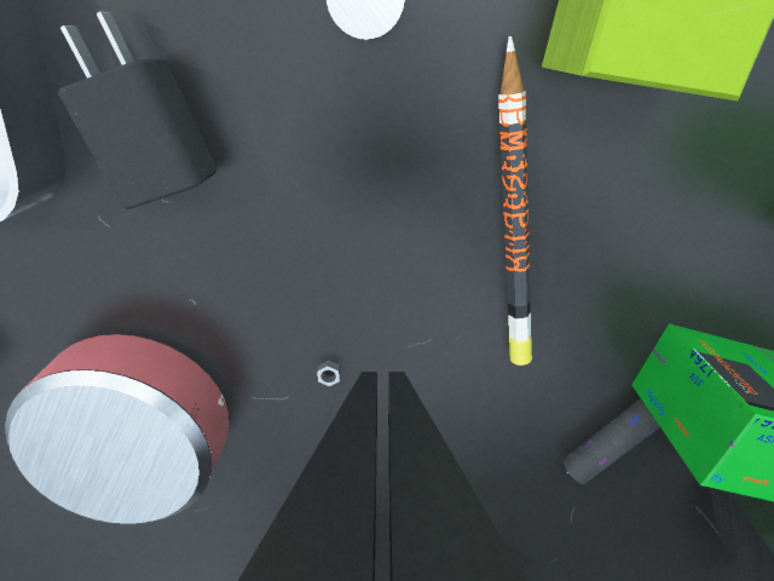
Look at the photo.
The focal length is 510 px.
How far should you strafe to line up with the can located at (119, 429)? Tell me briefly.

Best guess: 10.6 cm to the left.

Should you shift left or right to be lined up with the pencil located at (515, 207)? Tell me briefly.

Right for the pencil located at (515, 207).

If the gripper moves 13 cm in the direction it points, is it still short of the battery located at (611, 442), or not? Return a boolean.

false

